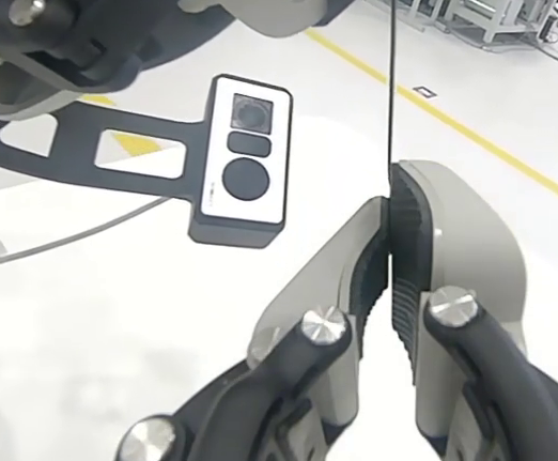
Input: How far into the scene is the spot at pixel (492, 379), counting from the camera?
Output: about 7.0 centimetres
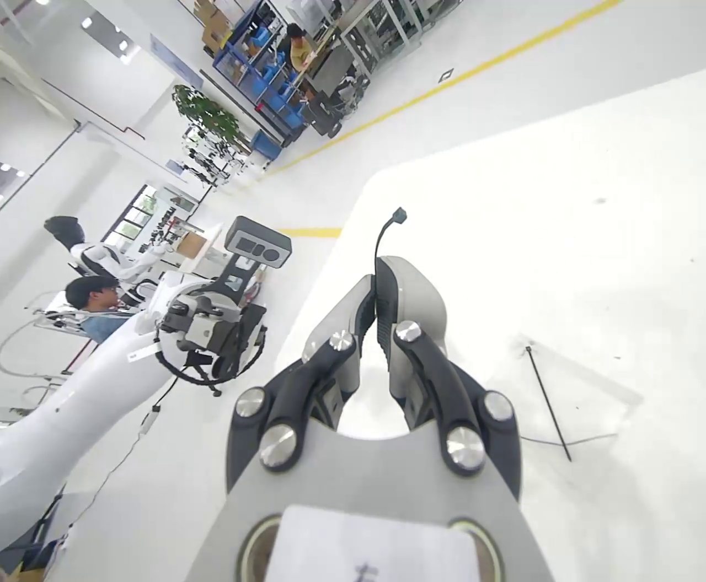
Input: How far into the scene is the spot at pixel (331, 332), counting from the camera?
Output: about 8.9 centimetres
